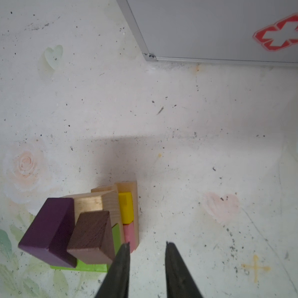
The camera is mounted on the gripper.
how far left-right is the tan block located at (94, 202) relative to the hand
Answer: left: 4.4 cm
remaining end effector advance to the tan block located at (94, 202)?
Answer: 5.1 cm
